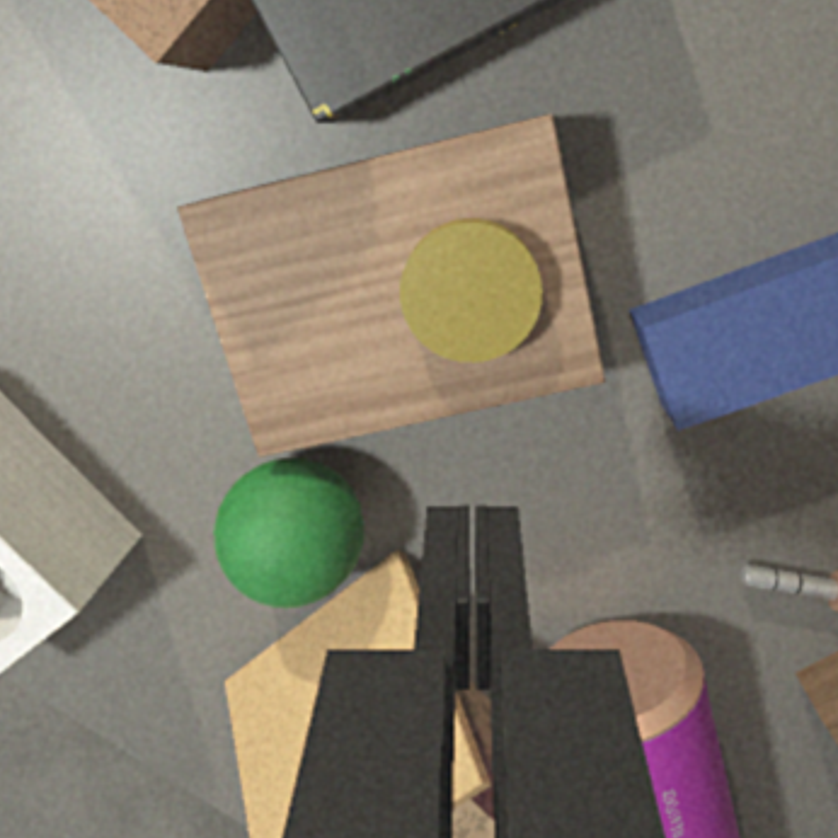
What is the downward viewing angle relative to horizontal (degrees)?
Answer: 69
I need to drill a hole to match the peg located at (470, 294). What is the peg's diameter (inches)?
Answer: 1.4
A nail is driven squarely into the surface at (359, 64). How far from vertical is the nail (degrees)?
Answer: 0
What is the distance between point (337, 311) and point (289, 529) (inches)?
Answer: 2.4
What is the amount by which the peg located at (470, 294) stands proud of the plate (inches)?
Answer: 0.4
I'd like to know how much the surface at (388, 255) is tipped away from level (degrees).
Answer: 0
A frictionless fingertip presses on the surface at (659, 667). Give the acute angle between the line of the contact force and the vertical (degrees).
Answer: 90
